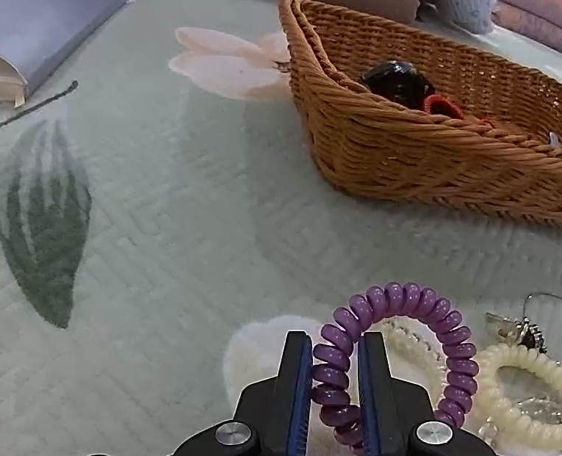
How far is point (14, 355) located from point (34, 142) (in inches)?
5.02

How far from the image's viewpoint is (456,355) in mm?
124

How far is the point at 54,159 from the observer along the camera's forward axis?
20.7cm

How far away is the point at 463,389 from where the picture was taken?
122mm

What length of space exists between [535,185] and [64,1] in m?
0.392

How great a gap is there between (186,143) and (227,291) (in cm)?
10.4

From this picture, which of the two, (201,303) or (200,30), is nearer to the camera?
(201,303)

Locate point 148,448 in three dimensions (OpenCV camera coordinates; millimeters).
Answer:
(-41, 64, 119)

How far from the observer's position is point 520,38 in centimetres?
105.3

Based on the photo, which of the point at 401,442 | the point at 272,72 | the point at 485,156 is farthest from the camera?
the point at 272,72

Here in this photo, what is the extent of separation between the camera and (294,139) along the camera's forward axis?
0.890 feet

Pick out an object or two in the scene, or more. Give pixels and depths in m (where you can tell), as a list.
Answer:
- wicker basket (466, 159)
- bedspread (127, 240): 0.180 m
- cream spiral hair tie (532, 393)
- purple spiral hair tie (393, 365)

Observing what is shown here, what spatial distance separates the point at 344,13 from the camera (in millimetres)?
313

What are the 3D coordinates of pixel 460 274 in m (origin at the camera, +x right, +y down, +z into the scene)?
(0.087, 0.023, 0.208)

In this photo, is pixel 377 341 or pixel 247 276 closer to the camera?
pixel 377 341

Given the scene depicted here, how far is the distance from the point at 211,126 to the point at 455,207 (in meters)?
0.150

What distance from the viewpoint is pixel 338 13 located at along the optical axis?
31.3cm

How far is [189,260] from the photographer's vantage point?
0.590ft
